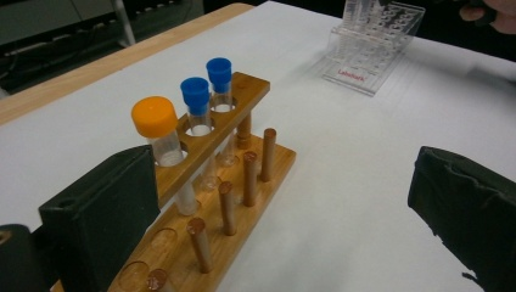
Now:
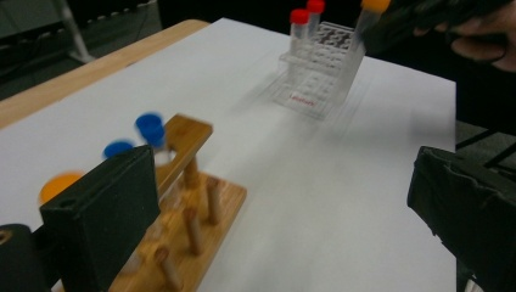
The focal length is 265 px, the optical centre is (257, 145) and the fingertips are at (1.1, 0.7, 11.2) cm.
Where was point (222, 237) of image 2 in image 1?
[272, 194]
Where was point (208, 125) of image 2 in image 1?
[266, 82]
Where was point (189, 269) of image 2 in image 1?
[242, 217]
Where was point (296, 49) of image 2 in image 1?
[349, 22]
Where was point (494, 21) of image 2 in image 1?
out of view
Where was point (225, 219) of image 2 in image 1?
[275, 178]
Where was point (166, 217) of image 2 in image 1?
[218, 172]
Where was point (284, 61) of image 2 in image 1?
[336, 34]
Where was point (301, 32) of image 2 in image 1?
[354, 7]
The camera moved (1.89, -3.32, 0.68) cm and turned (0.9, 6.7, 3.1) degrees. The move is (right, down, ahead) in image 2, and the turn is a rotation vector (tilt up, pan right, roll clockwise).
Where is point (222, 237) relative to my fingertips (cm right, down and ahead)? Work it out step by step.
Same point in image 1: (272, 194)
Lens distortion: small
Without the rotation = (272, 194) rotated by (-0.9, -6.7, -3.1) degrees = (244, 198)
Parallax in y = 198 − 237 = -39 px
Pixels from centre = 198 − 145 = 53 px
Depth = (focal length × move down − pixels from centre × move ahead) ÷ parallax = (265 × (-3.32) − 53 × 0.68) ÷ (-39) = (-879.8 − 36.04) ÷ (-39) = -915.84 ÷ (-39) = 23.5 cm
Right of the camera = (x − centre x) × depth ÷ focal length = (222 − 257) × 23.5 ÷ 265 = -3.1 cm
Down from the camera = (y − centre y) × depth ÷ focal length = (237 − 145) × 23.5 ÷ 265 = 8.2 cm
From the fingertips = (right, down, depth) − fingertips = (-3.1, 8.2, 23.5) − (1.1, 0.7, 11.2) = (-4.2, 7.5, 12.3) cm
Between the fingers? no
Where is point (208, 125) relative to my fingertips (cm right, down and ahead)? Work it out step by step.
Same point in image 1: (266, 82)
Lens distortion: small
Without the rotation = (266, 82) rotated by (-0.9, -6.7, -3.1) degrees = (232, 87)
Parallax in y = 87 − 125 = -38 px
Pixels from centre = 87 − 145 = -58 px
Depth = (focal length × move down − pixels from centre × move ahead) ÷ parallax = (265 × (-3.32) − (-58) × 0.68) ÷ (-38) = (-879.8 − (-39.44)) ÷ (-38) = -840.36 ÷ (-38) = 22.1 cm
Right of the camera = (x − centre x) × depth ÷ focal length = (208 − 257) × 22.1 ÷ 265 = -4.1 cm
Down from the camera = (y − centre y) × depth ÷ focal length = (125 − 145) × 22.1 ÷ 265 = -1.7 cm
From the fingertips = (right, down, depth) − fingertips = (-4.1, -1.7, 22.1) − (1.1, 0.7, 11.2) = (-5.2, -2.4, 10.9) cm
Between the fingers? no
